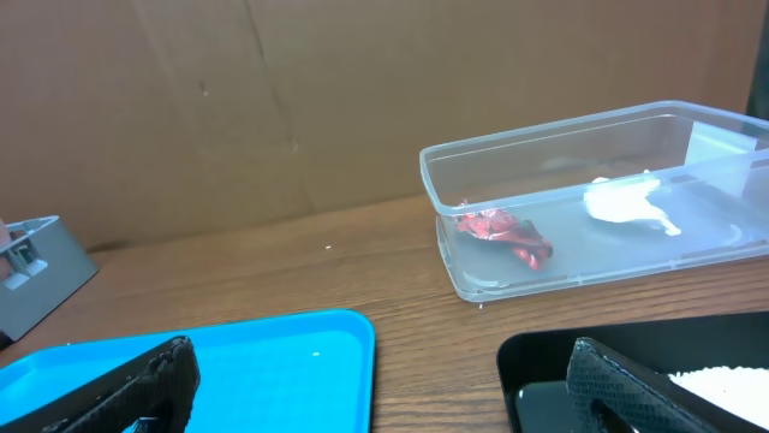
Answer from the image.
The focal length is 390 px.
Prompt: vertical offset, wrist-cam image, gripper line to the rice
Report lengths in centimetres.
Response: down: 13.4

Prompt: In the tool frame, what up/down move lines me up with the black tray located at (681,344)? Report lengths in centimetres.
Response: down: 11.7

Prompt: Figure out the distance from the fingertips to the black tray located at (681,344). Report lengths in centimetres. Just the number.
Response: 26.9

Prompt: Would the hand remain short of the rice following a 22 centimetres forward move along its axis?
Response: No.

